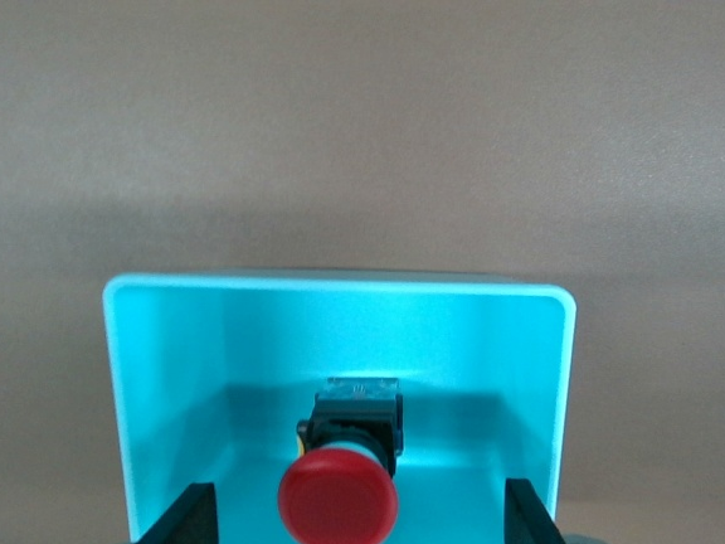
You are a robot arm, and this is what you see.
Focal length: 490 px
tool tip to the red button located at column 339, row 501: 1.5 centimetres.
